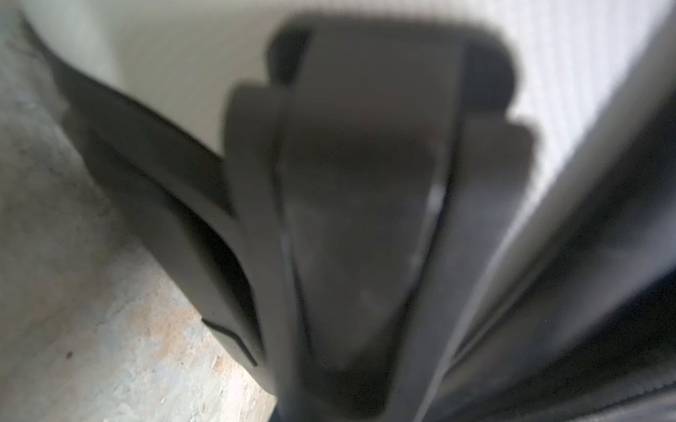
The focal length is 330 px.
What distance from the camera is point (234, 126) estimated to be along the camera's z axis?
4.1 cm

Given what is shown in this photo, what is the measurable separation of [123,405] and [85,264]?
4.8 centimetres

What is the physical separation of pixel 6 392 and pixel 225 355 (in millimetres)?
104

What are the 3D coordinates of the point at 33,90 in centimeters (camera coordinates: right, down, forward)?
(-5.7, -2.1, 6.0)

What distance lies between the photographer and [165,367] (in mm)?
118

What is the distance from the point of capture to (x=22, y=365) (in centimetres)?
6.8

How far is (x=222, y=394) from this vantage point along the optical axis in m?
0.17

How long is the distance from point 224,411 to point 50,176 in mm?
149

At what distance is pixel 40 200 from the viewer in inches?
2.58

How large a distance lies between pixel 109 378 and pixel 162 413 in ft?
0.12

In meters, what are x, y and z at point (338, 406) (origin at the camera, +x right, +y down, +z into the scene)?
(0.000, 0.032, 0.060)

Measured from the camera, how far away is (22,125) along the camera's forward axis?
0.06m

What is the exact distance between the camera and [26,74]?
59mm

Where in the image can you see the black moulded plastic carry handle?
[382,173]

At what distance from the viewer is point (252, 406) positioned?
217mm
